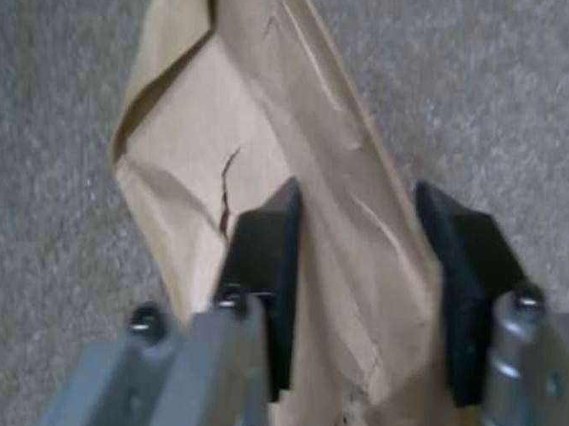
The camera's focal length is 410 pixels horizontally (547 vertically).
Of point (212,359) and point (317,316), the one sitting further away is point (317,316).
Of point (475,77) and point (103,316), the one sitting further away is point (475,77).
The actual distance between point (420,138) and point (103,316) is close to 14.4 cm.
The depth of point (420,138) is 18.4 cm.
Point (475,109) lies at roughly 18.8 cm from the camera.
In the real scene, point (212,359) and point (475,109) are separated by 16.5 cm, point to point.
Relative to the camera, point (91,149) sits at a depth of 18.1 cm.
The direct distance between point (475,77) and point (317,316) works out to 13.1 cm.
